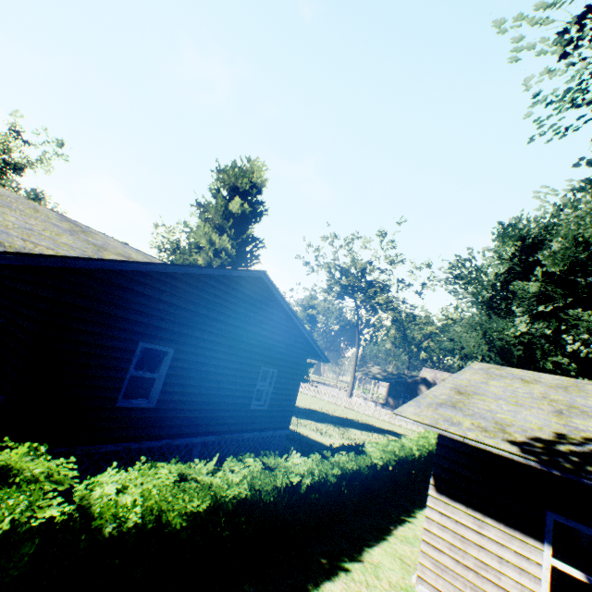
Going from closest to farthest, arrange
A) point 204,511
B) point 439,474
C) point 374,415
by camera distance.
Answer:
point 204,511
point 439,474
point 374,415

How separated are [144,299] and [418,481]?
50.3ft

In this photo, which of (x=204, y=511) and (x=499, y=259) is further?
(x=499, y=259)

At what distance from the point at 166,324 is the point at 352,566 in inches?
290

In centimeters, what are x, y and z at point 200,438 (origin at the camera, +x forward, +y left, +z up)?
(916, 296, -442)

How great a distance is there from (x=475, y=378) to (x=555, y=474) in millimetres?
3919

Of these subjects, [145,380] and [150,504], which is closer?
[150,504]

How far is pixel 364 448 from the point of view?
1022cm

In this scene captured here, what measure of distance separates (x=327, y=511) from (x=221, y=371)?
16.5ft

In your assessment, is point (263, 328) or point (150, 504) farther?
point (263, 328)

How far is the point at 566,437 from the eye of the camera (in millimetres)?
5746

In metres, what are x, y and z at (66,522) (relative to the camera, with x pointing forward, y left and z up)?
(3.67, 2.85, -2.80)

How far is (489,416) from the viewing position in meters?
6.64

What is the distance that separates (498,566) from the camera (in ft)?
19.0

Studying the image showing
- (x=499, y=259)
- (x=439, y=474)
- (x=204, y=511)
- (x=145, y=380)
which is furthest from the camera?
(x=499, y=259)

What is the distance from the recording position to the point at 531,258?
17078 mm

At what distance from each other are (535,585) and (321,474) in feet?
14.3

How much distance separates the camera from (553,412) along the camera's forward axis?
6.97 meters

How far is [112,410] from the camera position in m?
7.07

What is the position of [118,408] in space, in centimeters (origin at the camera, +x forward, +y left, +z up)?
(718, 430, -273)

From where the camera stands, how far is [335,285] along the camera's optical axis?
40.5 m

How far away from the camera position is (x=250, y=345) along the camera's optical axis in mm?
10758

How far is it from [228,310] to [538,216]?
21774 mm
